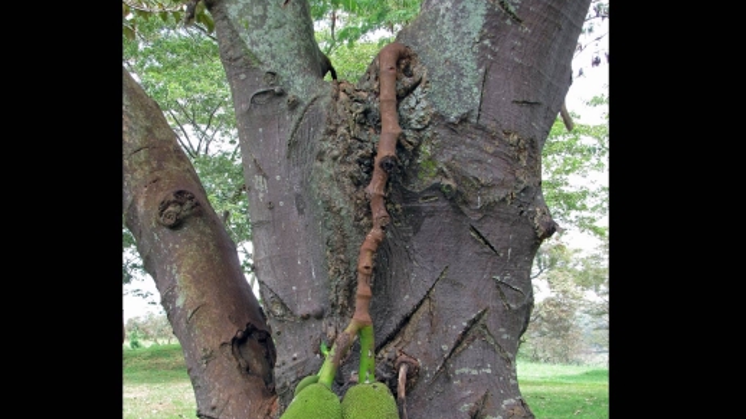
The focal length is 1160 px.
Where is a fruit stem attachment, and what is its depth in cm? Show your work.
Position in the image: (376, 225)
Opposite edges: (330, 386), (399, 43)
Apparent size = sqrt((399 - 330)**2 + (386 - 43)**2) = 350 px
Real size ~ 66.9 cm
Distance = focal length * real size / apparent size = 1160 * 66.9 / 350 = 221.7 cm
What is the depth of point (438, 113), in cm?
238.7
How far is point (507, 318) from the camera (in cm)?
241.9
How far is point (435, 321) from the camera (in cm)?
235.8
